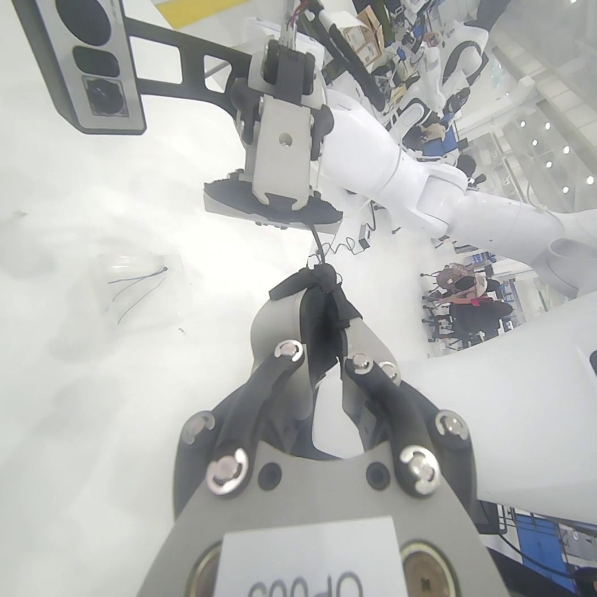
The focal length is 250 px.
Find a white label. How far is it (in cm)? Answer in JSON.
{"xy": [350, 558], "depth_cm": 4.8}
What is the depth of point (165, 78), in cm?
45.2
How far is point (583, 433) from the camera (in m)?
0.26
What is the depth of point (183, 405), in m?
0.36
